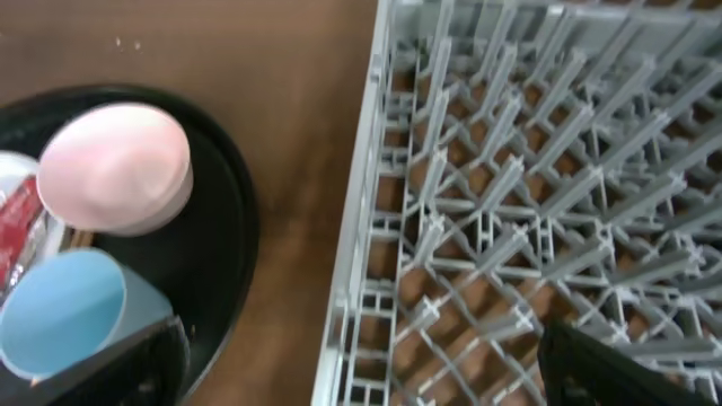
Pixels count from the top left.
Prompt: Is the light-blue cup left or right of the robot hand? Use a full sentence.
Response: To reach the light-blue cup, the hand has to go left.

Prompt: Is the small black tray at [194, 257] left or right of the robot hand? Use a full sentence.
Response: To reach the small black tray, the hand has to go left.

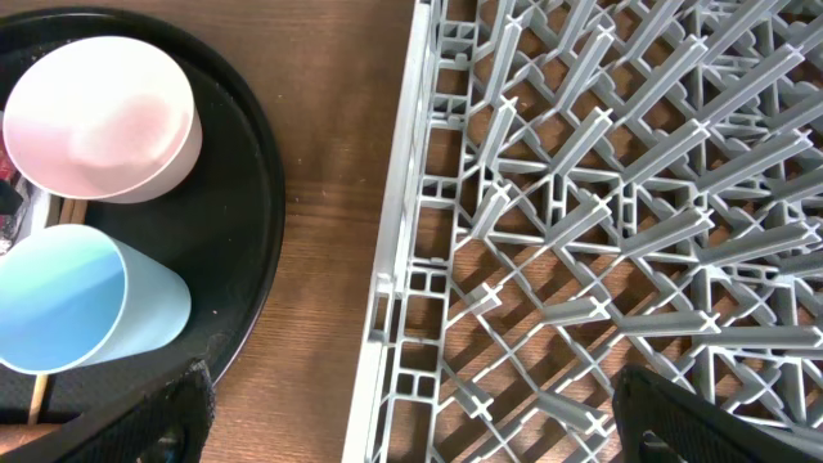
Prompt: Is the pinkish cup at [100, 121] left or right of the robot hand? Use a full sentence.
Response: To reach the pinkish cup at [100, 121], the hand has to go left.

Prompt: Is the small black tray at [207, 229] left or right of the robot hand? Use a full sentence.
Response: To reach the small black tray, the hand has to go left.

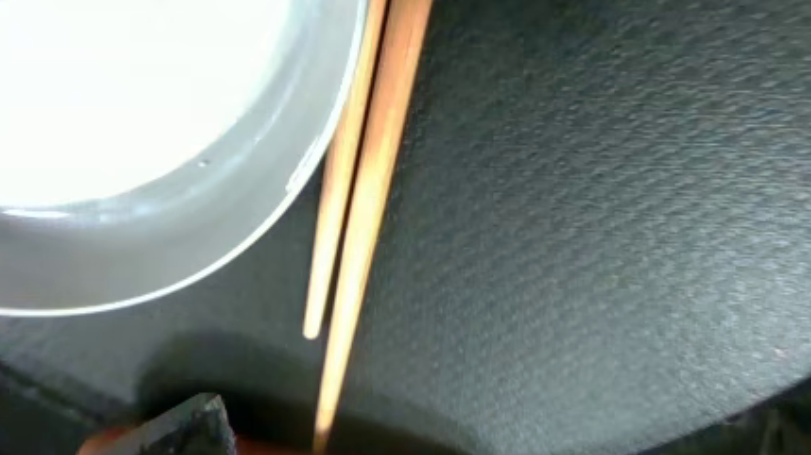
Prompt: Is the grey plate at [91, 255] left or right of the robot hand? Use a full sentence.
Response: To reach the grey plate, the hand has to go left.

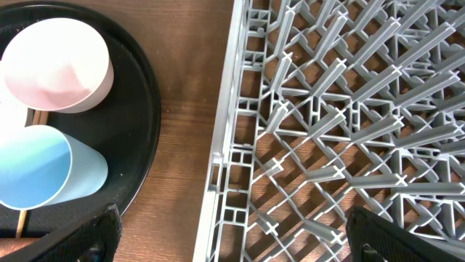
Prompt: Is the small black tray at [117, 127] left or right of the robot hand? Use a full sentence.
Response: To reach the small black tray, the hand has to go left.

